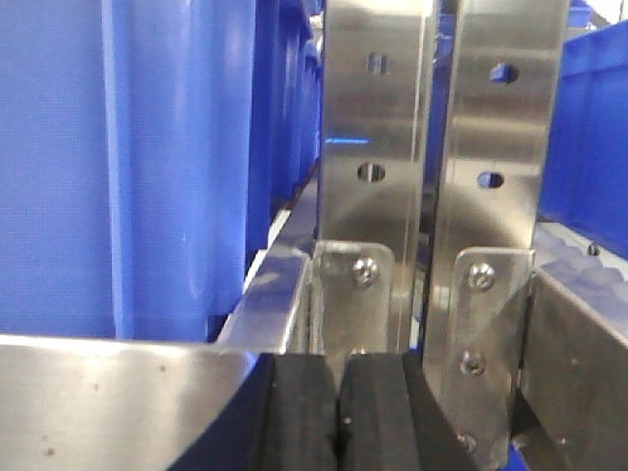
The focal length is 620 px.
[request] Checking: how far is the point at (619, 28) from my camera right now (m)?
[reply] around 0.43 m
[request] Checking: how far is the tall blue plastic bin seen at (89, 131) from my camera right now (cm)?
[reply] around 20 cm
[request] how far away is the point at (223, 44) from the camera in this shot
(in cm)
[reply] around 22 cm
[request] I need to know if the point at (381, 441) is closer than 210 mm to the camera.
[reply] yes
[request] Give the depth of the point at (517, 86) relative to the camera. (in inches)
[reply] around 11 in
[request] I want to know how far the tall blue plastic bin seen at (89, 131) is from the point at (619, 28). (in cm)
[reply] around 38 cm
